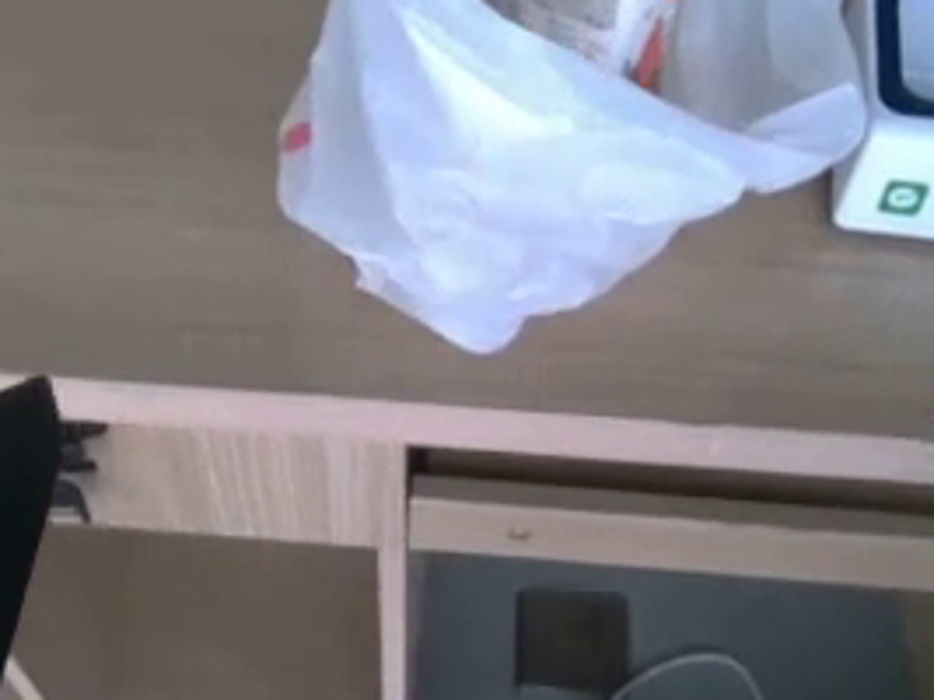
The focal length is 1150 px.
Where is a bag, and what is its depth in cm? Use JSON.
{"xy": [501, 176], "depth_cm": 35.1}
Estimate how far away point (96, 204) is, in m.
0.495
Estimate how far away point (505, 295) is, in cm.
39.3
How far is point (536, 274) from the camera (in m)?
0.392
